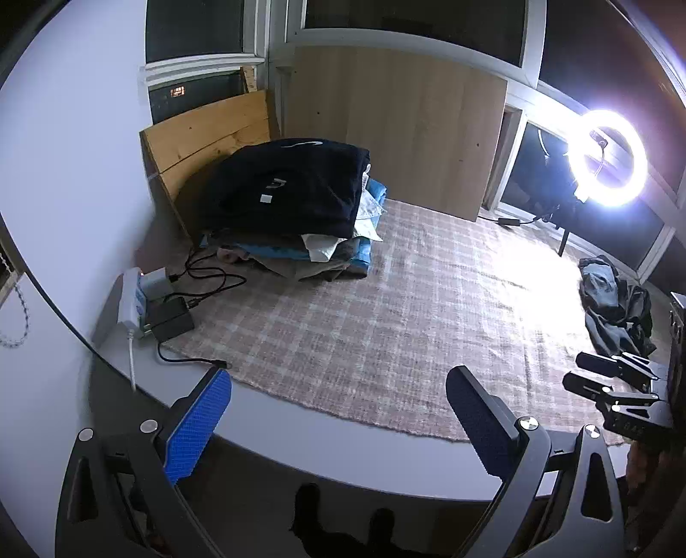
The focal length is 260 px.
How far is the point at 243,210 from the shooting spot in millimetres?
349

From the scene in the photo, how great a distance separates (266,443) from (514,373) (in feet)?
1.293

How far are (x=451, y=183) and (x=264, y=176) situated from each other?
46.7 centimetres

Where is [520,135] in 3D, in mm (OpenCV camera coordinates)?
(488, -400, 525)

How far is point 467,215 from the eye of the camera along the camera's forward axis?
2.100ft

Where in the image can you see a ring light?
(609, 159)

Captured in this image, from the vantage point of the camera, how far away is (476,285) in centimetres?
48.7

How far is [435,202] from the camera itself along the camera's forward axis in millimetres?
644

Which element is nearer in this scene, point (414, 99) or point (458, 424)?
point (458, 424)

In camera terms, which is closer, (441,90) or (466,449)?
(466,449)

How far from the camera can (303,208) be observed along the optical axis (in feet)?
1.119

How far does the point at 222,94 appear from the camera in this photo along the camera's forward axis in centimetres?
45.8

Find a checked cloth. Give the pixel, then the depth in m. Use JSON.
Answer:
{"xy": [386, 309], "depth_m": 0.431}

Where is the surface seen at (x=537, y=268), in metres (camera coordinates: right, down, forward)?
(0.511, -0.033, 0.557)

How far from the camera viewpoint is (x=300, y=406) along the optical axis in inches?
12.12

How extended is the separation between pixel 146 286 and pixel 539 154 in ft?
3.300

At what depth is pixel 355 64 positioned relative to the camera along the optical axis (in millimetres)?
478

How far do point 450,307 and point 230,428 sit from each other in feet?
1.319

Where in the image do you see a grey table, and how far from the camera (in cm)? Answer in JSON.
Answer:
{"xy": [274, 434], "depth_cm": 27.8}

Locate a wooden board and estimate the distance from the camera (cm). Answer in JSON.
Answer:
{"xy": [206, 133], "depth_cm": 41.3}

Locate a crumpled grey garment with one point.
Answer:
[613, 309]

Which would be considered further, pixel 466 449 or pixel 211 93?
pixel 211 93
